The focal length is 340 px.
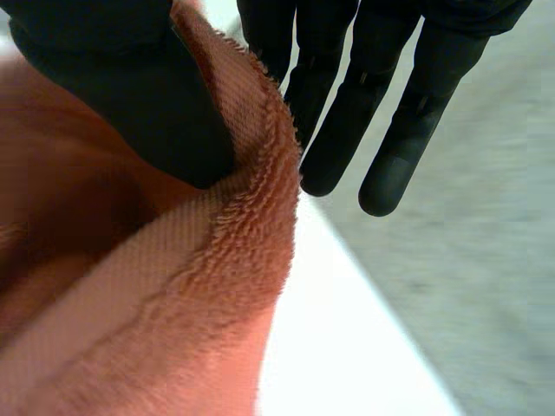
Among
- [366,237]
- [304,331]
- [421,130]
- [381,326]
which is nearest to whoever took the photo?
[421,130]

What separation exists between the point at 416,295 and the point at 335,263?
0.179 metres

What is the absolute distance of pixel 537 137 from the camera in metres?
0.565

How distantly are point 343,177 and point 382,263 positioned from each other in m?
0.194

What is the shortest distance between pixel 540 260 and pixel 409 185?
0.787ft

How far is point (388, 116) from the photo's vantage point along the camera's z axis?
69.1cm

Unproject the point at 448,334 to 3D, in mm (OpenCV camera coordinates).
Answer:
(312, 231, 607)

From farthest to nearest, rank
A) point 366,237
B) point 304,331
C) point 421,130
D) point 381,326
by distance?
point 366,237 > point 381,326 > point 304,331 > point 421,130

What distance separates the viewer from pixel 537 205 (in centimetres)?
55.8

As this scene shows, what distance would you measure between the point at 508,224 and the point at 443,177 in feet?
0.435

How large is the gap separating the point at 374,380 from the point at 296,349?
145mm

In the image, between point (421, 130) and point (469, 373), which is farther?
point (469, 373)

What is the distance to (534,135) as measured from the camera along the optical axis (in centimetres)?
56.8

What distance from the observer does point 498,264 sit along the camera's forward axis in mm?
578

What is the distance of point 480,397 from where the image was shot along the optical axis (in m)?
0.575

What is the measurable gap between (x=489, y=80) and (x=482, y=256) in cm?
31.5

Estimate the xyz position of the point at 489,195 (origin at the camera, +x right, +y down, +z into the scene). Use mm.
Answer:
(376, -17, 593)

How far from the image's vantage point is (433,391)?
0.555 metres

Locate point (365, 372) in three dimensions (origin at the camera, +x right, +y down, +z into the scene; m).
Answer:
(0.112, 0.206, 0.418)

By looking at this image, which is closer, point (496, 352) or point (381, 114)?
point (496, 352)

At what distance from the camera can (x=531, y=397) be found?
543 mm

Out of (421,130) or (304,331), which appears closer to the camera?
(421,130)

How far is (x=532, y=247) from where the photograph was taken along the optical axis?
1.826 feet
